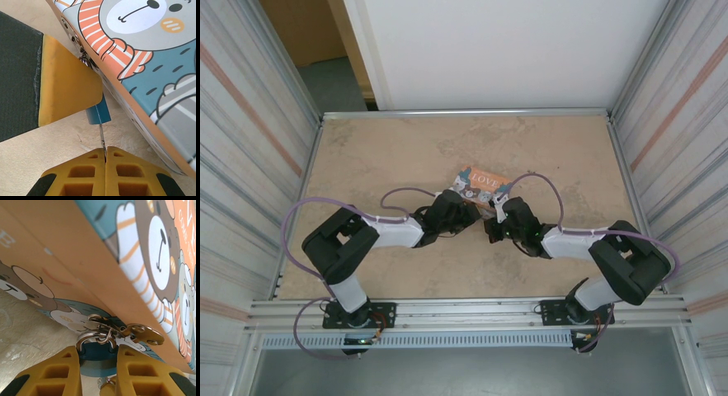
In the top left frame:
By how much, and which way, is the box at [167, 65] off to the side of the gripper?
Something like 1.9cm to the right.
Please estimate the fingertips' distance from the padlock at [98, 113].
About 2.6cm straight-line.
